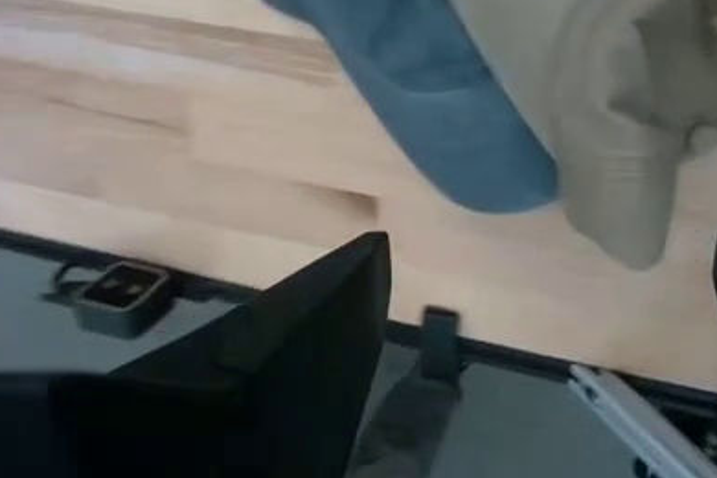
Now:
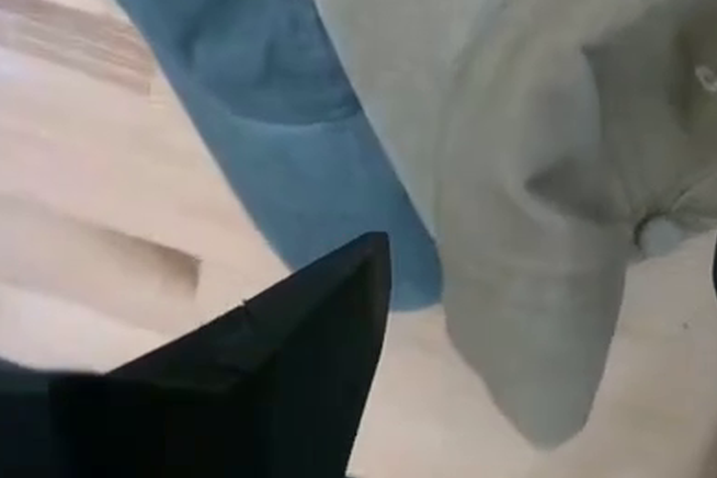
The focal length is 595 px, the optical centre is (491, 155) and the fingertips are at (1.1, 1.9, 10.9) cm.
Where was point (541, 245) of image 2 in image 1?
[618, 140]
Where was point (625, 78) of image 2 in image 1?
[665, 33]
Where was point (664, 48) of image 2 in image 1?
[688, 12]
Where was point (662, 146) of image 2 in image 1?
[697, 73]
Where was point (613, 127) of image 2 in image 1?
[659, 68]
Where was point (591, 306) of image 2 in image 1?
[658, 179]
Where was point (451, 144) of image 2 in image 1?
[556, 87]
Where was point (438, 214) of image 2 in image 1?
[552, 132]
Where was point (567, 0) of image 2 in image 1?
out of view
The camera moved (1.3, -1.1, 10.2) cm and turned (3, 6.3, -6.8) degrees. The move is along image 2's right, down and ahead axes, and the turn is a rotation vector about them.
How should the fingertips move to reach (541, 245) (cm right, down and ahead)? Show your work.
In image 1: (618, 140)
Lens distortion: small
With the camera's turn undone = (618, 140) rotated by (-3, -6.3, 6.8) degrees = (550, 182)
Disparity in y = 182 - 245 = -63 px
Pixels from centre = 182 - 155 = 27 px
Depth = (focal length * move down - pixels from centre * move ahead) / disparity = (595 * (-1.1) - 27 * 10.2) / (-63) = (-654.5 - 275.4) / (-63) = -929.9 / (-63) = 14.8 cm
Right of the camera = (x - centre x) * depth / focal length = (541 - 491) * 14.8 / 595 = 1.2 cm
Down from the camera = (y - centre y) * depth / focal length = (245 - 155) * 14.8 / 595 = 2.2 cm
From the fingertips = (right, down, depth) - fingertips = (1.2, 2.2, 14.8) - (1.1, 1.9, 10.9) = (0.1, 0.3, 3.9) cm
Would closing now pinch that exact spot? no
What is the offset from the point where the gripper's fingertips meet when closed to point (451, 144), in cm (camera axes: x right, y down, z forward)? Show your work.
In image 1: (556, 87)
Lens distortion: small
With the camera's turn undone = (556, 87) rotated by (-3, -6.3, 6.8) degrees = (496, 123)
Disparity in x = 496 - 451 = 45 px
Pixels from centre = 496 - 491 = 5 px
Depth = (focal length * move right - pixels from centre * move ahead) / disparity = (595 * 1.3 - 5 * 10.2) / 45 = (773.5 - 51) / 45 = 722.5 / 45 = 16.1 cm
Right of the camera = (x - centre x) * depth / focal length = (451 - 491) * 16.1 / 595 = -1.1 cm
Down from the camera = (y - centre y) * depth / focal length = (144 - 155) * 16.1 / 595 = -0.3 cm
From the fingertips = (right, down, depth) - fingertips = (-1.1, -0.3, 16.1) - (1.1, 1.9, 10.9) = (-2.2, -2.2, 5.2) cm
Would closing now pinch that exact spot? no
